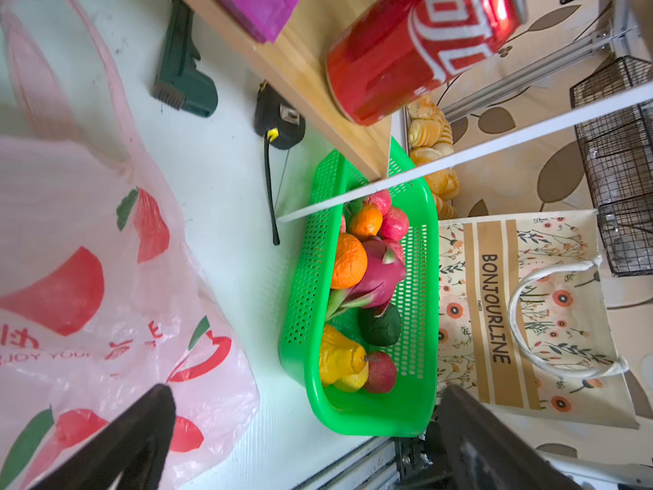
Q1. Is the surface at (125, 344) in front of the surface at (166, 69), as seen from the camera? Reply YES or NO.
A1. YES.

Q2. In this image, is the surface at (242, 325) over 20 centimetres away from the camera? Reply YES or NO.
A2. YES.

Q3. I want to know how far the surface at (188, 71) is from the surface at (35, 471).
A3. 31.3 centimetres.

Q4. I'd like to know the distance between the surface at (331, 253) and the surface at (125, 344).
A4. 19.2 centimetres.

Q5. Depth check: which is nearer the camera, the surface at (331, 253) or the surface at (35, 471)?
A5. The surface at (35, 471).

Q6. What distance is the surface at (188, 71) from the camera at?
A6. 27.7 centimetres.

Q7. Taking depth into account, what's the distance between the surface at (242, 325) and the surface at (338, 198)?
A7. 16.9 centimetres.

